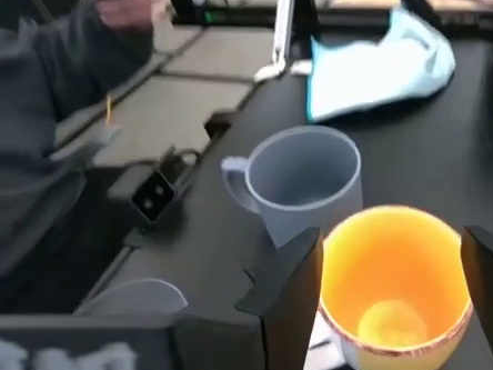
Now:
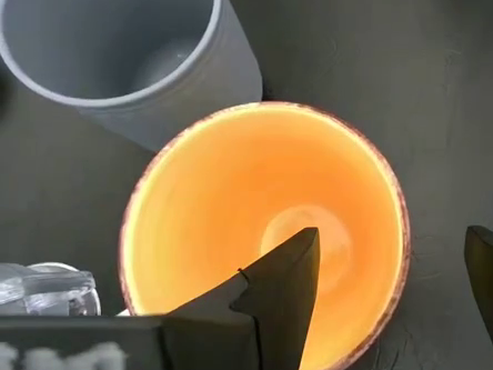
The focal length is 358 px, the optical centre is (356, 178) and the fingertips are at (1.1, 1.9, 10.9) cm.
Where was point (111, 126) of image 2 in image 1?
[270, 228]
